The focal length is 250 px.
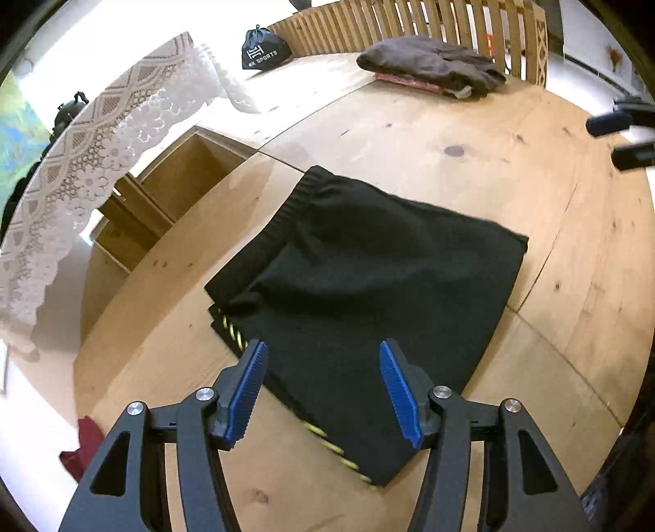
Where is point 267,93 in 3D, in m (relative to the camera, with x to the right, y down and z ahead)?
(-0.183, -0.618, 0.634)

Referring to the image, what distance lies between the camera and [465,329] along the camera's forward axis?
17.7 cm

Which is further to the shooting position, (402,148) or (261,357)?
(402,148)

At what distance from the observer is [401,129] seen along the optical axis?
1.108 ft

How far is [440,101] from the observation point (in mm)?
368

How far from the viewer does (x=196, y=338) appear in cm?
24.8

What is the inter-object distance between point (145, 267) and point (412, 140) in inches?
18.21

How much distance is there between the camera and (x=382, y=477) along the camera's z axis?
13.7 centimetres

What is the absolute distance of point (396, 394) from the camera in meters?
0.086

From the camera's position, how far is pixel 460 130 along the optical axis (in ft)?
1.008

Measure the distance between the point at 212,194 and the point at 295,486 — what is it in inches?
16.67

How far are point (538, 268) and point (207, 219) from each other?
0.426 meters

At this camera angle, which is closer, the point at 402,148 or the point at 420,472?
the point at 420,472

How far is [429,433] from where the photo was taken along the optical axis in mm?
60

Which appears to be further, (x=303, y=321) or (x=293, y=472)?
(x=303, y=321)

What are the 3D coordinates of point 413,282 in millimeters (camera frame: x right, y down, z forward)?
(74, -2, 206)

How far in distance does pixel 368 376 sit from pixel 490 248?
0.503 feet

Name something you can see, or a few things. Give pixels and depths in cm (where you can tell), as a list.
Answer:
- red cloth [82, 446]
- wooden table [532, 196]: 22.0 cm
